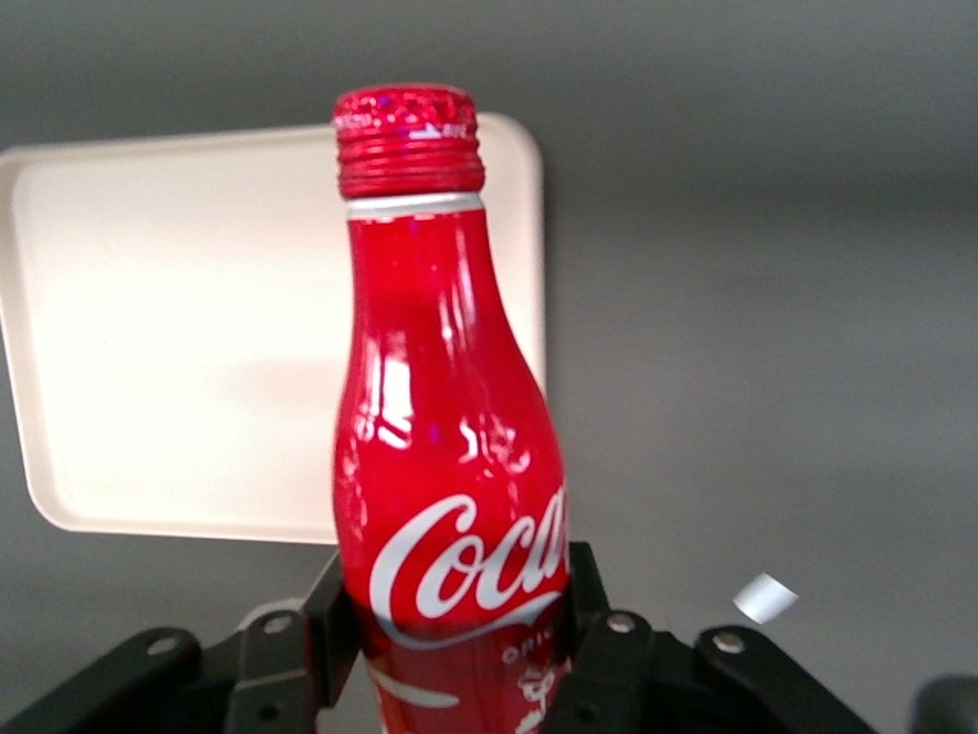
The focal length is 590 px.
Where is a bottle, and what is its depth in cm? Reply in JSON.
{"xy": [445, 444], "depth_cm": 10.1}
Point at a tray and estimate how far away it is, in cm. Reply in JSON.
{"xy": [170, 338], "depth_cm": 38.2}
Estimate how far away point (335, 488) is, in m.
0.112
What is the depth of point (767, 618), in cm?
35.3
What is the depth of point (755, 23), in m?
0.307
